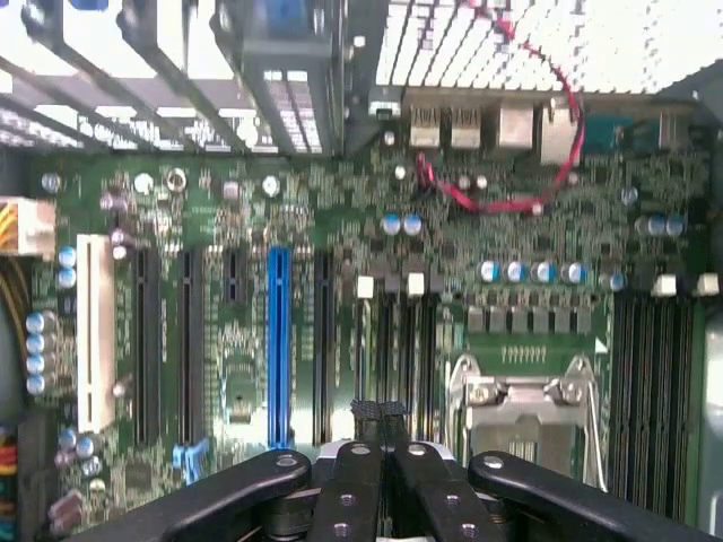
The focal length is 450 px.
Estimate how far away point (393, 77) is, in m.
0.162
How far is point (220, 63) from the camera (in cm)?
11.1
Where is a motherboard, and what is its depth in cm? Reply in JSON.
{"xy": [237, 298], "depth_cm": 19.8}
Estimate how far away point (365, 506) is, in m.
0.081
